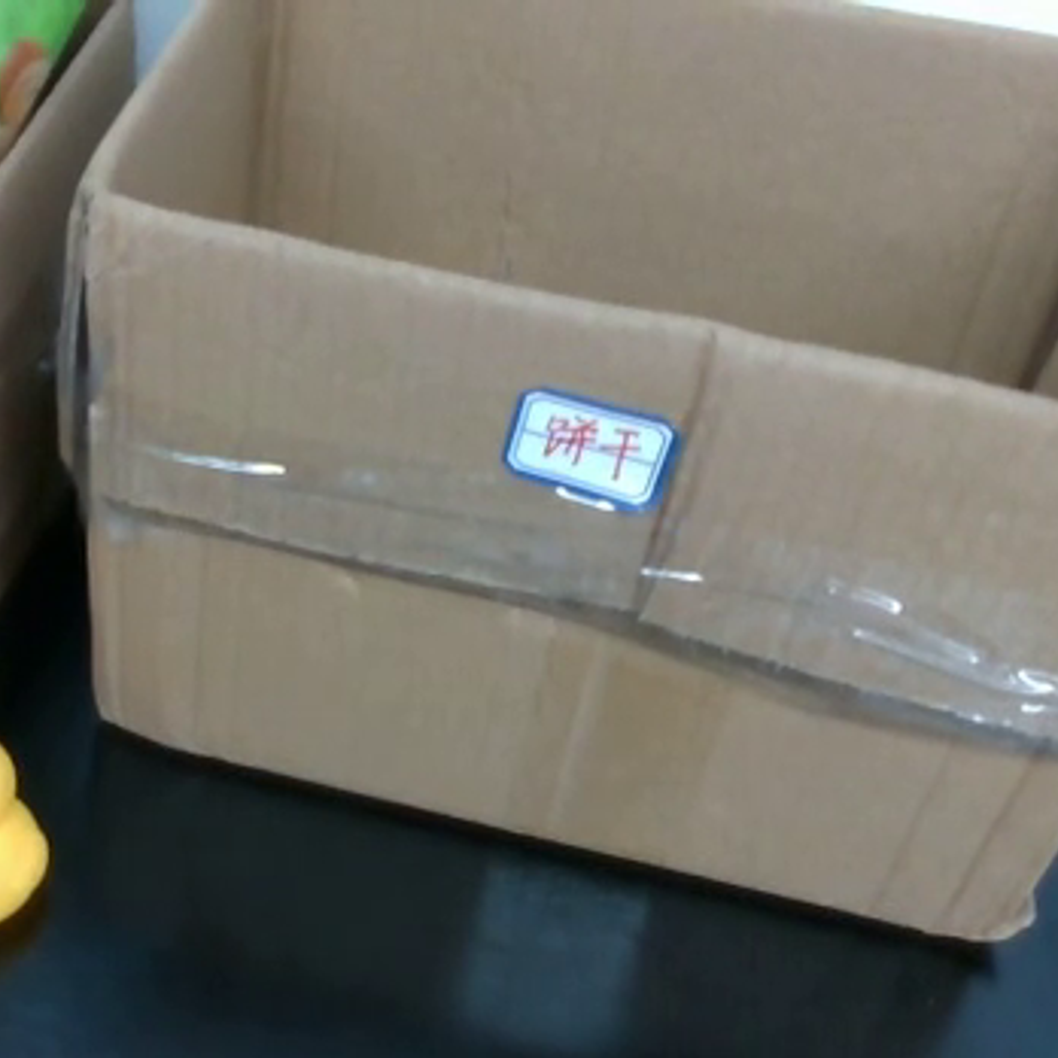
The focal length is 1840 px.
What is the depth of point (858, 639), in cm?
45.7
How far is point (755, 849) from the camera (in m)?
0.53
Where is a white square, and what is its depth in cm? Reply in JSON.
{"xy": [597, 454], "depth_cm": 43.6}
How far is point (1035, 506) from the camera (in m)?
0.41
